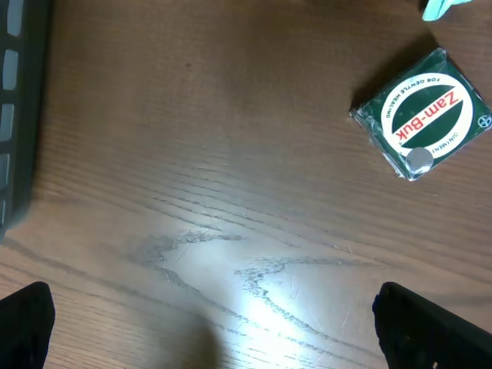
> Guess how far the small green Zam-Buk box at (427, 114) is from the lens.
About 21.5 cm.
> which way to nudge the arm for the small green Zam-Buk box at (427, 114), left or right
Right!
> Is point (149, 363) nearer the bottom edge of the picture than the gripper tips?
Yes.
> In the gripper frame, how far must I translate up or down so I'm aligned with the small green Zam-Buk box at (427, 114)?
1.9 cm up in the wrist view.
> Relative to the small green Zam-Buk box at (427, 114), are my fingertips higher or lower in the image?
In the image, the fingertips appear lower than the small green Zam-Buk box at (427, 114).
